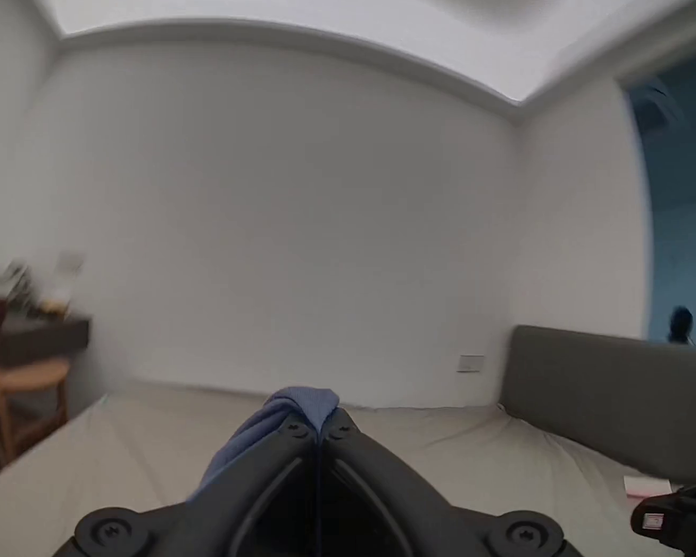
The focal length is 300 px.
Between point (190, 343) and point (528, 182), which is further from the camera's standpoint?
point (528, 182)

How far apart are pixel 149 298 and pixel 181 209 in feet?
1.461

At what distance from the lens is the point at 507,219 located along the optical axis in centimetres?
170.3

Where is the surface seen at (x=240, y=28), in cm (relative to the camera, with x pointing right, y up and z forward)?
(-55.2, 137.6, 121.1)

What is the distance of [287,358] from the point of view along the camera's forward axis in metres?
1.347

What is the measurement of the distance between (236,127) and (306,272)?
2.700 feet

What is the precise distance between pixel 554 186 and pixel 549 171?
0.105m

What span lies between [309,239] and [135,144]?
3.459 feet

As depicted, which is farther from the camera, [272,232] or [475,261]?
[475,261]

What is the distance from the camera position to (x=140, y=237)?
1195 mm

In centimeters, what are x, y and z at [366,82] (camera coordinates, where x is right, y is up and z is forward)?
(12.9, 113.0, 151.4)

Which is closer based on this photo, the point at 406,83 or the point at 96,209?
the point at 96,209

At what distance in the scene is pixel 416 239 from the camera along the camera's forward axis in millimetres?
1532

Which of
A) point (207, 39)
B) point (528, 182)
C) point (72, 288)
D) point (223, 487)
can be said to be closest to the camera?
point (223, 487)

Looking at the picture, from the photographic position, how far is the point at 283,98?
1.391m

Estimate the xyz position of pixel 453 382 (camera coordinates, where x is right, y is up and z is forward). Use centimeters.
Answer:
(59.2, -57.2, 156.6)

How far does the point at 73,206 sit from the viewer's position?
43.04 inches

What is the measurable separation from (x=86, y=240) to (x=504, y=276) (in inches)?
90.90

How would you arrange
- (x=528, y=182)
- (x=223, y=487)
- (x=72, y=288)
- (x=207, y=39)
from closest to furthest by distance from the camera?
1. (x=223, y=487)
2. (x=72, y=288)
3. (x=207, y=39)
4. (x=528, y=182)

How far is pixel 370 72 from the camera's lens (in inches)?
59.99

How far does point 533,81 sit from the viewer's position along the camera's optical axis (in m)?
1.427

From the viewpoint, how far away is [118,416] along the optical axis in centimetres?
80.2

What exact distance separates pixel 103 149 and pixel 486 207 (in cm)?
217.5
